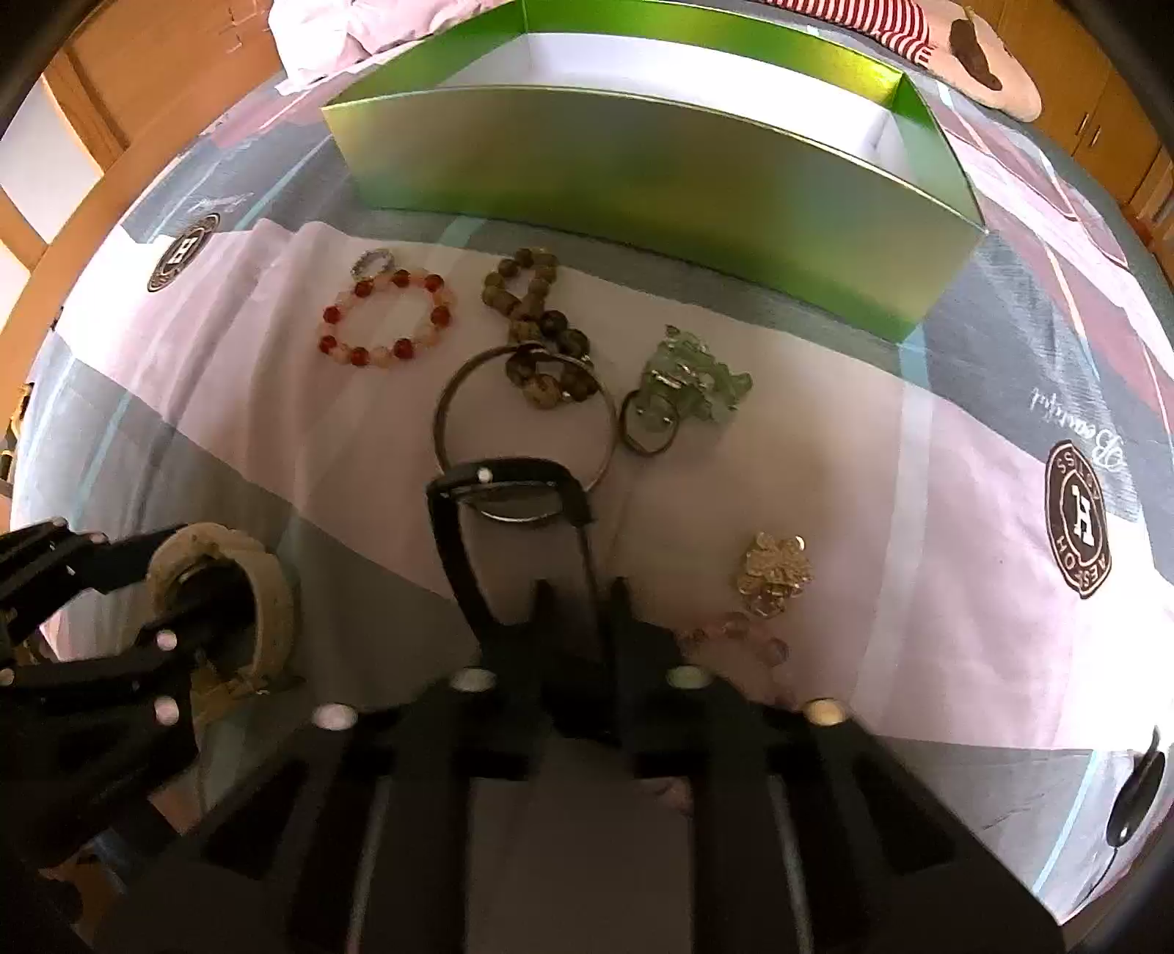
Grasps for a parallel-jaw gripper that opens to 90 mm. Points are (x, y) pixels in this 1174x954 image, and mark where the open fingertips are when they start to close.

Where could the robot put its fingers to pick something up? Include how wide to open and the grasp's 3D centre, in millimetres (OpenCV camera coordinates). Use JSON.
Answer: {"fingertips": [[603, 340], [779, 446]], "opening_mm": 69, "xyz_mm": [36, -29, 143]}

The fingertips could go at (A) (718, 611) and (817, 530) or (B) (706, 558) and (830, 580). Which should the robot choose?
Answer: B

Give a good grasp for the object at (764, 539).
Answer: [[718, 561], [820, 575]]

